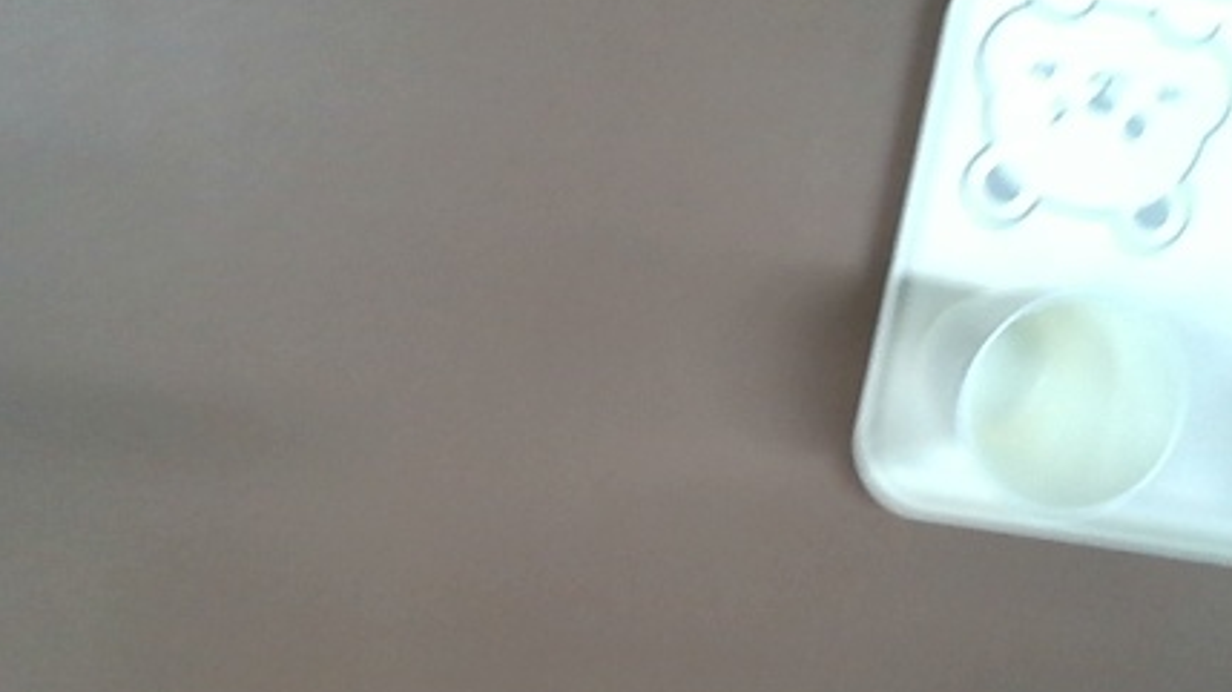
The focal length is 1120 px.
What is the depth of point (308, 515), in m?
0.443
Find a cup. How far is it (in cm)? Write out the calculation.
Pixel: (1064, 386)
Edge pixels: (1058, 294), (1058, 509)
Span in the image = 509 - 294 = 215 px
Actual span ≈ 8.4 cm
Distance from the camera = focal length · actual span / span in the image = 1120 · 8.4 / 215 = 43.8 cm
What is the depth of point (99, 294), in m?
0.419
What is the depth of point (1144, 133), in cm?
42.5
